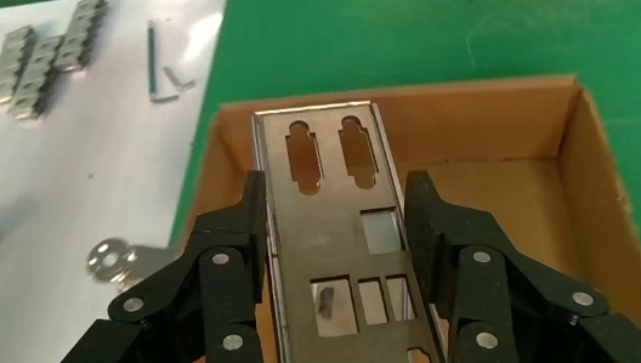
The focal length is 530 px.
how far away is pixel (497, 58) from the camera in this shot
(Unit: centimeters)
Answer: 32.7 cm
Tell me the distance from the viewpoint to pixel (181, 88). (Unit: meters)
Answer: 0.534 m
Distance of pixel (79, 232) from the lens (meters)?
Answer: 0.454 m
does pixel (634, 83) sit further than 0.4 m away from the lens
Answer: no
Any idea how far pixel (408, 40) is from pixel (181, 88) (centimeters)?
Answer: 27.3 cm
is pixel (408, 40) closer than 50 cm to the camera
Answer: yes
